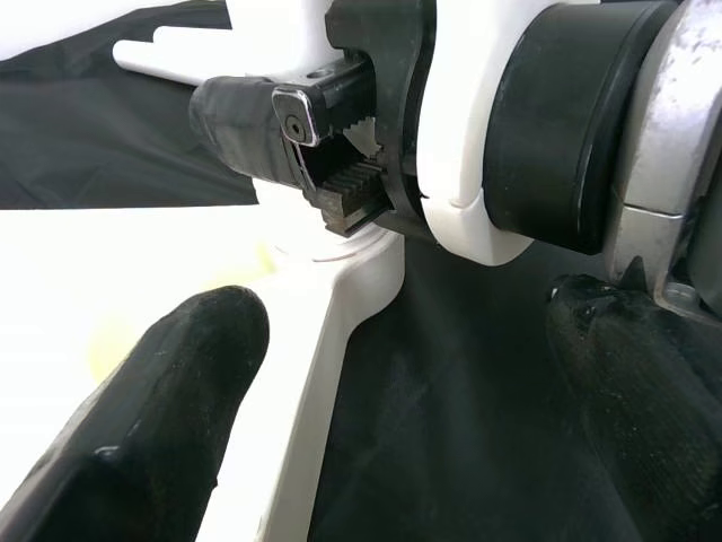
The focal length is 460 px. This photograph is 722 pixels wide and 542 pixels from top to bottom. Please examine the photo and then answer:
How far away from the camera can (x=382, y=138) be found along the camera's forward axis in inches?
3.99

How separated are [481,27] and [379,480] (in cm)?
15.7

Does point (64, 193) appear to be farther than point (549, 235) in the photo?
Yes

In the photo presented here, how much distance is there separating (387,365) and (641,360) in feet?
0.49

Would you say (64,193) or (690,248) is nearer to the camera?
(690,248)

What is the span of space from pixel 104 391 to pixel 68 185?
0.995 ft

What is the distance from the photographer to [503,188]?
0.09 meters

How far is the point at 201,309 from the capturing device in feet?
0.26

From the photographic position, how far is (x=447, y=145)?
89 mm

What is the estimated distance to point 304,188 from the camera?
11.7 cm

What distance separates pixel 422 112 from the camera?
0.300ft

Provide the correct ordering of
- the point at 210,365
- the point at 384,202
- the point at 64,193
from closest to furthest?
the point at 210,365 < the point at 384,202 < the point at 64,193

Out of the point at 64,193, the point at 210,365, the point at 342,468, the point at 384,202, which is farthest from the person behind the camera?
the point at 64,193

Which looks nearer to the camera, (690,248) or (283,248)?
(690,248)

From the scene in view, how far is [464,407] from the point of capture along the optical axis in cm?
19.2

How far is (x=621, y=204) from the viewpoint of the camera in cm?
7.9

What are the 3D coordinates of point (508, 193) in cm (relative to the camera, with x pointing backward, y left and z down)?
(-9.2, -2.9, -1.5)

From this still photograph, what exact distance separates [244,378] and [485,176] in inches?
2.46

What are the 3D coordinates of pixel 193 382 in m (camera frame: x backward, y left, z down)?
(-0.069, 0.025, 0.017)

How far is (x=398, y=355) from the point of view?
21.5 cm

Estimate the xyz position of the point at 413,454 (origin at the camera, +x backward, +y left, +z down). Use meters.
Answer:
(-0.182, -0.021, 0.073)

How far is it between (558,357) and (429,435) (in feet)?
0.35
